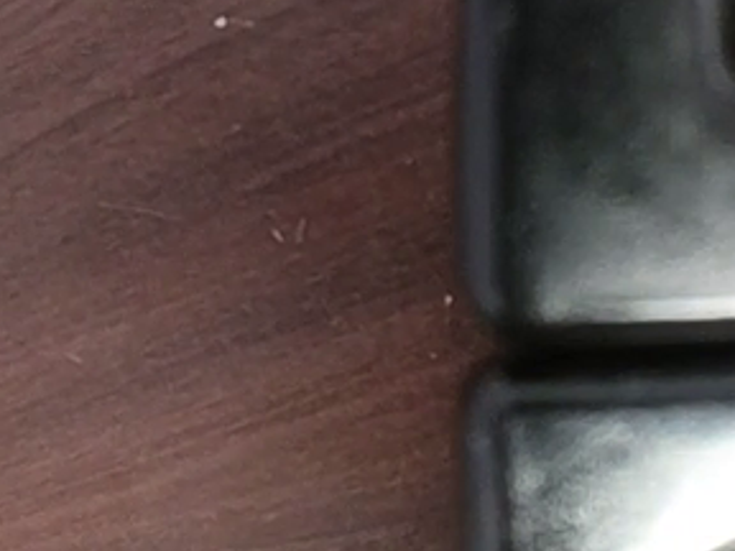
Question: So how far away from us is point (233, 325) in this picture?
Answer: 21.7 cm

Question: Give me the depth of point (151, 391).
Answer: 22.3 cm

Question: Looking at this photo, what's the depth of point (131, 371)?
Answer: 22.4 cm

Question: What's the distance from my viewpoint to point (297, 3)?
Answer: 20.8 cm

Question: Checking: how far is point (6, 332) from point (151, 391)?
Answer: 4.8 cm

Question: I'd like the distance from the camera to point (205, 496).
Answer: 22.3 cm

